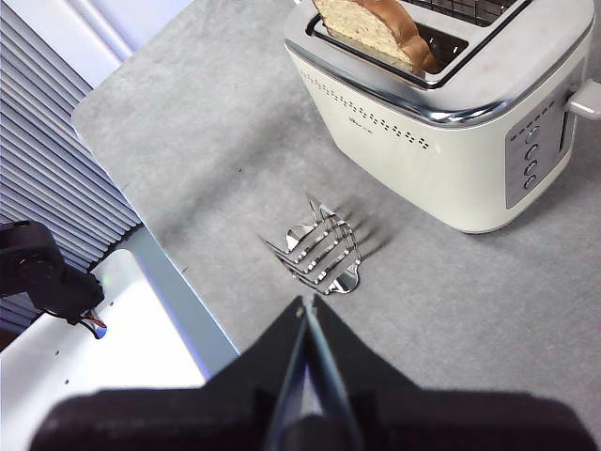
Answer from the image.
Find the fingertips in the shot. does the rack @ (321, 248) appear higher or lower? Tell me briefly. In the shot, the rack @ (321, 248) appears higher than the fingertips.
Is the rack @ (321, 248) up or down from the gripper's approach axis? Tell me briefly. It's down in the gripper's frame.
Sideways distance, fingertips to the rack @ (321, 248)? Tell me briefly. Should be 0.015 metres to the right.
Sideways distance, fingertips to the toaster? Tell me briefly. Should be 0.095 metres to the right.
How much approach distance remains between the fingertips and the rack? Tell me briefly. Estimated 0.337 metres.
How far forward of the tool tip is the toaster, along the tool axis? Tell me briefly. 0.188 metres more.
